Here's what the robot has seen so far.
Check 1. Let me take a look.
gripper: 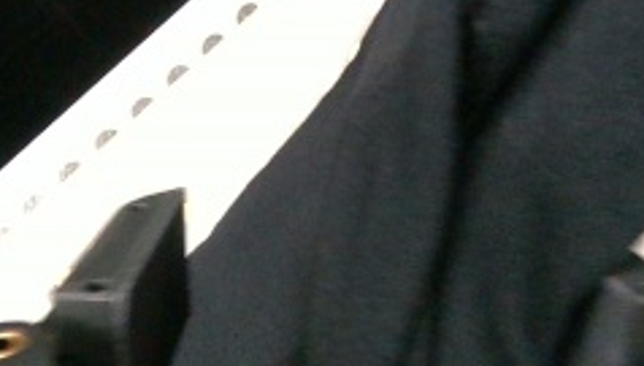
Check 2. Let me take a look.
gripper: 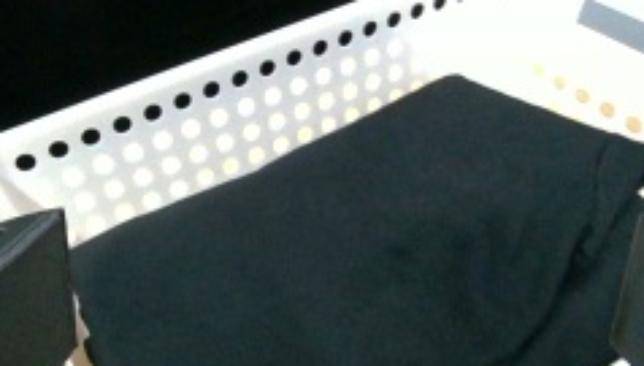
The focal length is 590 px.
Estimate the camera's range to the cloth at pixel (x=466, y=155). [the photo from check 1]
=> about 10.2 cm
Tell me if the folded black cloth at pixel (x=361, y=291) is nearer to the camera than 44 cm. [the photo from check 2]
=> yes
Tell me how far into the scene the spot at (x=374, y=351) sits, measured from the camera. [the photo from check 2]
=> about 20.3 cm
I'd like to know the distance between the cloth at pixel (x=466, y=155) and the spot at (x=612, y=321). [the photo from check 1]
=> about 3.5 cm
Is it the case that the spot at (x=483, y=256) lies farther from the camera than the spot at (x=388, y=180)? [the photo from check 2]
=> no
